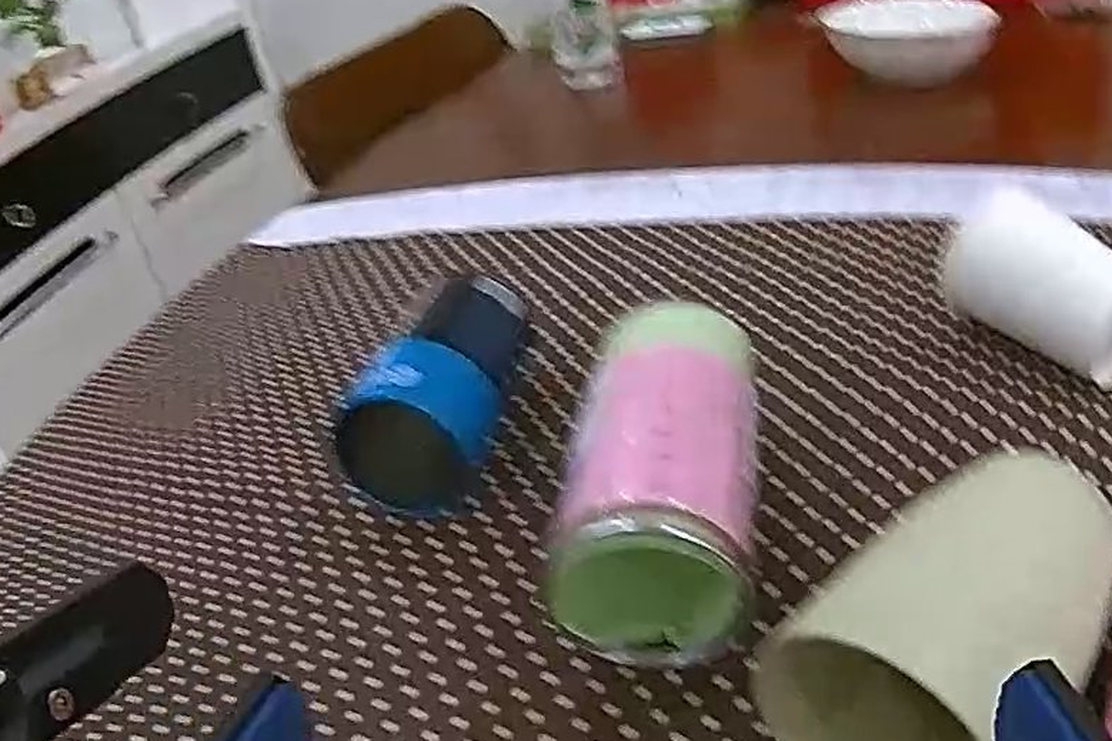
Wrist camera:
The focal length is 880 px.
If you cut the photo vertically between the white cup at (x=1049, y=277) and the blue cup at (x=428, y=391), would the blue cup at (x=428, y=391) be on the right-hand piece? no
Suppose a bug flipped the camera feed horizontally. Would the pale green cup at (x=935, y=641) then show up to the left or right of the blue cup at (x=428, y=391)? left
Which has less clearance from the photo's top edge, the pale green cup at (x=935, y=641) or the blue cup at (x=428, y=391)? the blue cup
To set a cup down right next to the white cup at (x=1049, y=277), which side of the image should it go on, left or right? right
